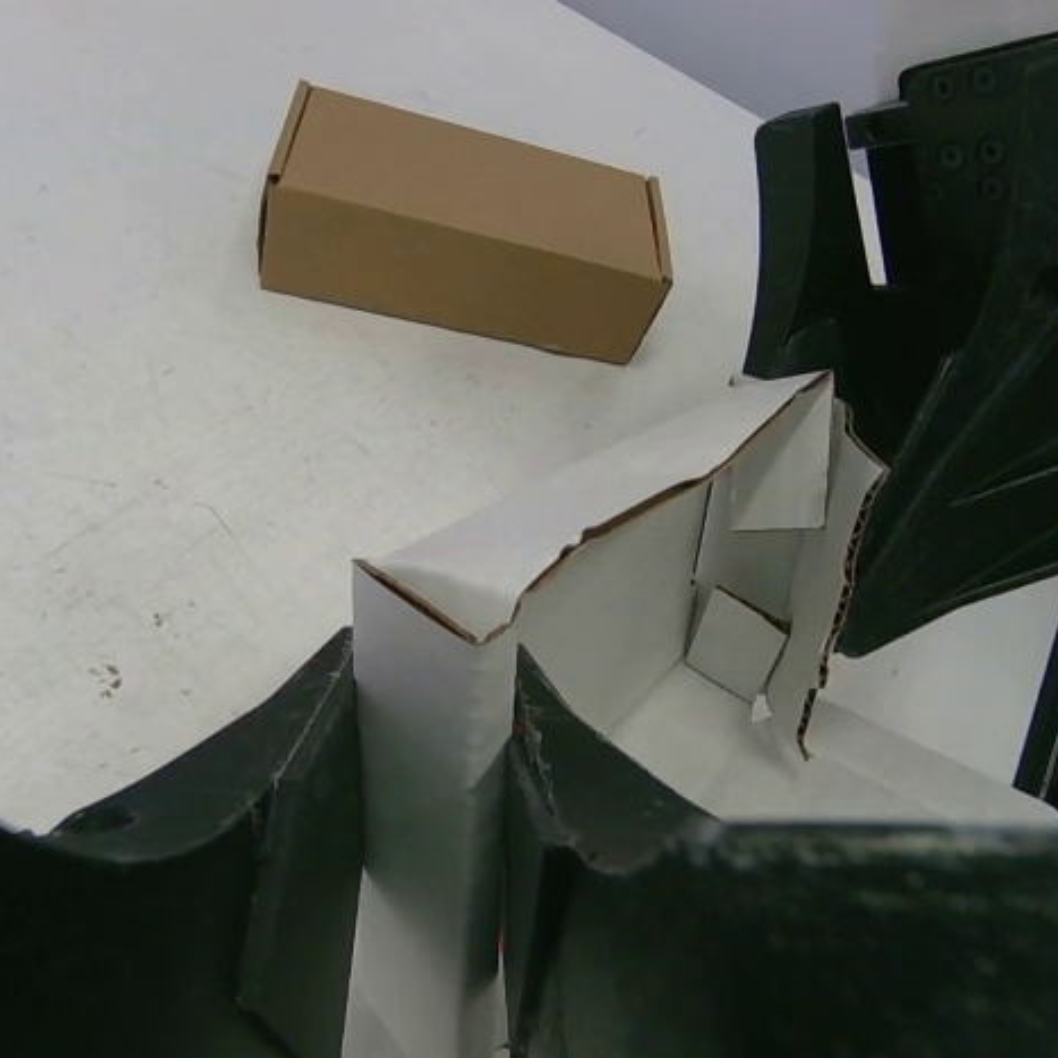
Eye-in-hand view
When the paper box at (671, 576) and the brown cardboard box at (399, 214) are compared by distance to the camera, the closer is the paper box.
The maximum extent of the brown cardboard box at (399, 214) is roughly 18 cm.
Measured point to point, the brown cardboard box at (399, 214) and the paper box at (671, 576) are 23 cm apart.
